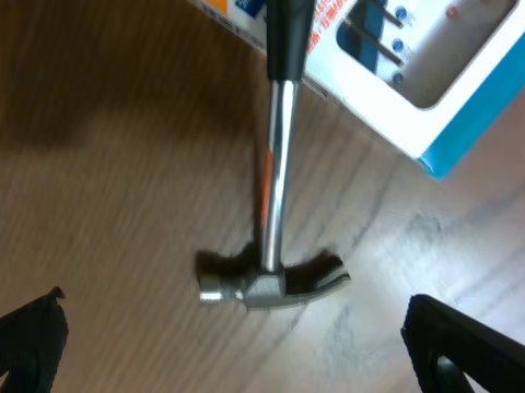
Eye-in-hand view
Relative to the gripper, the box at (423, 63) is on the right.
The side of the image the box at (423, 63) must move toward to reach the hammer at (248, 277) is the left.
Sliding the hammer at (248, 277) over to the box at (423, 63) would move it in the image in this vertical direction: up.
